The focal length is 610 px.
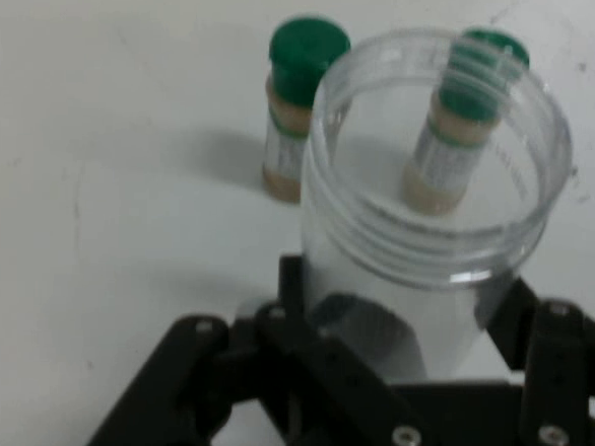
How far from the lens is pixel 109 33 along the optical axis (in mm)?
406

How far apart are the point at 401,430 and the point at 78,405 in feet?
0.715

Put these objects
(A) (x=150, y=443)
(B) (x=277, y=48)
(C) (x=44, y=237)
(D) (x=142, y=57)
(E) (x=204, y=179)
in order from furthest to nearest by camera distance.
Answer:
(D) (x=142, y=57) > (E) (x=204, y=179) > (C) (x=44, y=237) > (B) (x=277, y=48) > (A) (x=150, y=443)

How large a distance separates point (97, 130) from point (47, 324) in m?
0.123

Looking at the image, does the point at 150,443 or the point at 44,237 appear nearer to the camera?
the point at 150,443

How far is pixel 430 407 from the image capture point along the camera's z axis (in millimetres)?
113

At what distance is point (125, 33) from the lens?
1.339 ft

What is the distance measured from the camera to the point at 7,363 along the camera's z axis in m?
0.283

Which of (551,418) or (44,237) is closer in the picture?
(551,418)

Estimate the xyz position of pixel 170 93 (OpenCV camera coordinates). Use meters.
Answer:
(-0.079, -0.081, 0.382)

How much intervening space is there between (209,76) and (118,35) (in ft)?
0.230

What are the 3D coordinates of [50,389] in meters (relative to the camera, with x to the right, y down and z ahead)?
(-0.111, 0.075, 0.278)

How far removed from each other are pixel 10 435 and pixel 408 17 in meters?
0.360

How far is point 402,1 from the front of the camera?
1.481 feet

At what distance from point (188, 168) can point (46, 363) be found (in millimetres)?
129

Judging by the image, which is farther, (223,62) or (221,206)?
(223,62)

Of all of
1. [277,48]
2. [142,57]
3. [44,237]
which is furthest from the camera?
[142,57]

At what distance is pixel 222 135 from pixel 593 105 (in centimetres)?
24.4

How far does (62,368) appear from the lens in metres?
0.284

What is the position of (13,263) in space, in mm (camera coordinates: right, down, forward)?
(-142, 20, 311)

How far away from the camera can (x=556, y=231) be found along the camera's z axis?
1.146ft

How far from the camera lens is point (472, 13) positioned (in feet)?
1.478

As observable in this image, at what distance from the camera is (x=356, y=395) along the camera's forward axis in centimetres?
10.5
